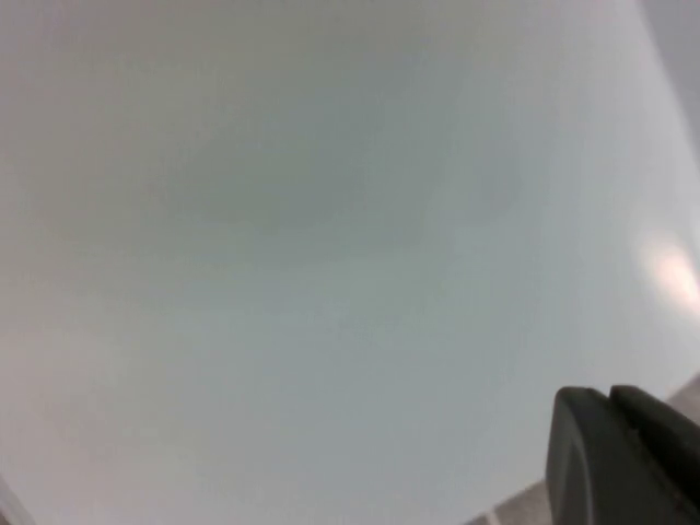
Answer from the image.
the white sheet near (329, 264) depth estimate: 20 centimetres.
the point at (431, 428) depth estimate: 21 centimetres.
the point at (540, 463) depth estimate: 22 centimetres.
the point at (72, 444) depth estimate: 20 centimetres.
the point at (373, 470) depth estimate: 21 centimetres.
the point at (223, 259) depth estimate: 20 centimetres.
